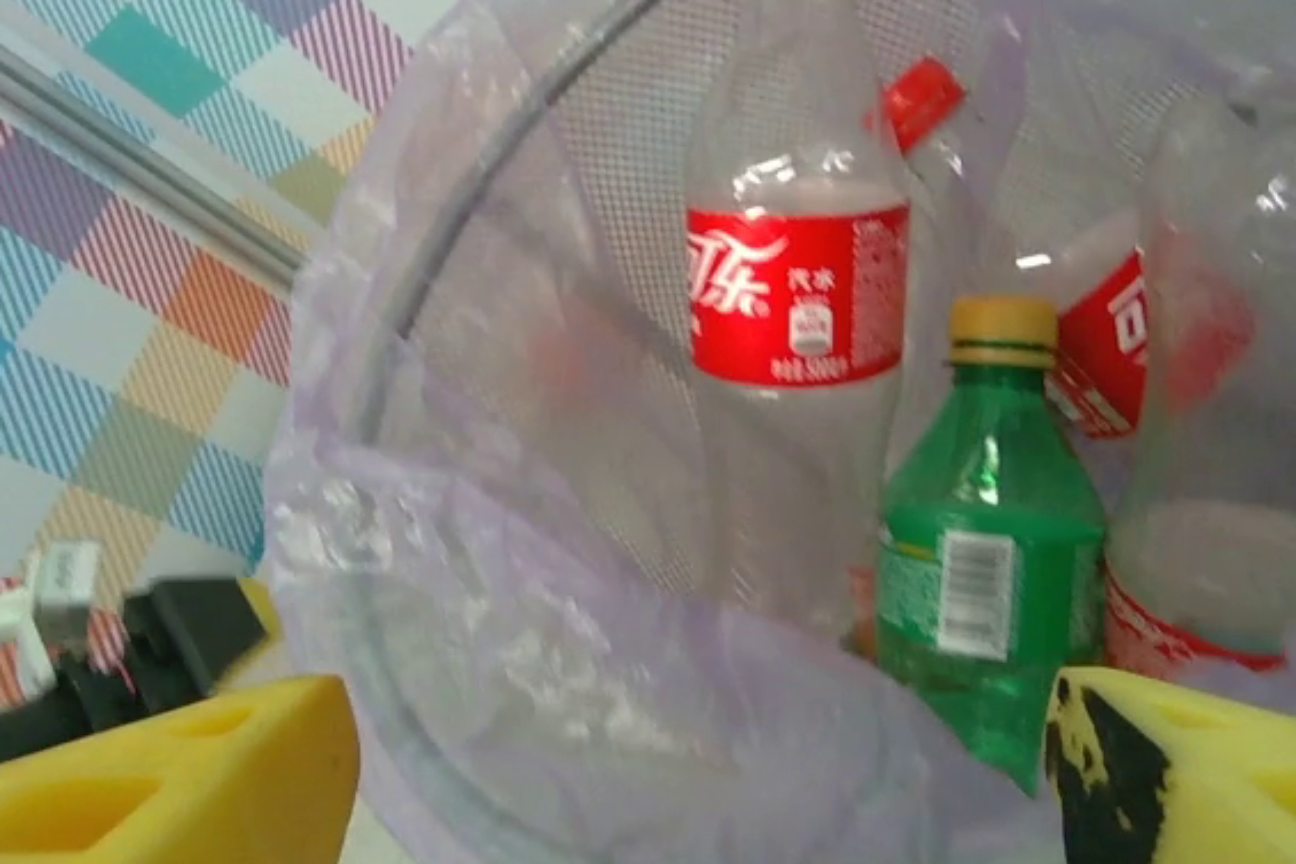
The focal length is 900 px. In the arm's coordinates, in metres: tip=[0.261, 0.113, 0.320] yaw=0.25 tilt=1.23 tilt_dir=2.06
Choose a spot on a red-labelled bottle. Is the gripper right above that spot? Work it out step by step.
Red-labelled bottle: pixel (799, 262)
Going straight down, the gripper lands at: (859, 801)
Gap right in the image ≈ -0.012 m
Gap up in the image ≈ 0.135 m
Image right, in the arm's axes = (cos(yaw), sin(yaw)) = (cos(0.25), sin(0.25)) = (0.969, 0.247)
Image up, in the arm's axes = (-sin(yaw), cos(yaw)) = (-0.247, 0.969)
Move = gap right · image right + gap up · image up = -0.012 · (0.969, 0.247) + 0.135 · (-0.247, 0.969) = (-0.045, 0.128) m
Target = tip + move = (0.261, 0.113) + (-0.045, 0.128) = (0.216, 0.241) m
Length of the move = √((-0.045)² + 0.128²) = 0.136 m
Lined up (within 0.02 m)? 0.136 ≥ 0.02, so no
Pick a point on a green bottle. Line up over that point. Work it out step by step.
Green bottle: pixel (982, 535)
Going straight down, the gripper lands at: (859, 801)
Gap right in the image ≈ -0.001 m
Gap up in the image ≈ 0.088 m
Image right, in the arm's axes = (cos(yaw), sin(yaw)) = (cos(0.25), sin(0.25)) = (0.969, 0.247)
Image up, in the arm's axes = (-sin(yaw), cos(yaw)) = (-0.247, 0.969)
Move = gap right · image right + gap up · image up = -0.001 · (0.969, 0.247) + 0.088 · (-0.247, 0.969) = (-0.023, 0.085) m
Target = tip + move = (0.261, 0.113) + (-0.023, 0.085) = (0.238, 0.198) m
Length of the move = √((-0.023)² + 0.085²) = 0.088 m
Already lined up (within 0.02 m)? 0.088 ≥ 0.02, so no
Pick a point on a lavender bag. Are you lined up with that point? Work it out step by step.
Lavender bag: pixel (487, 608)
Going straight down, the gripper lands at: (859, 801)
Gap right in the image ≈ -0.069 m
Gap up in the image ≈ 0.044 m
Image right, in the arm's axes = (cos(yaw), sin(yaw)) = (cos(0.25), sin(0.25)) = (0.969, 0.247)
Image up, in the arm's axes = (-sin(yaw), cos(yaw)) = (-0.247, 0.969)
Move = gap right · image right + gap up · image up = -0.069 · (0.969, 0.247) + 0.044 · (-0.247, 0.969) = (-0.078, 0.026) m
Target = tip + move = (0.261, 0.113) + (-0.078, 0.026) = (0.183, 0.139) m
Length of the move = √((-0.078)² + 0.026²) = 0.082 m
Lined up (within 0.02 m)? 0.082 ≥ 0.02, so no
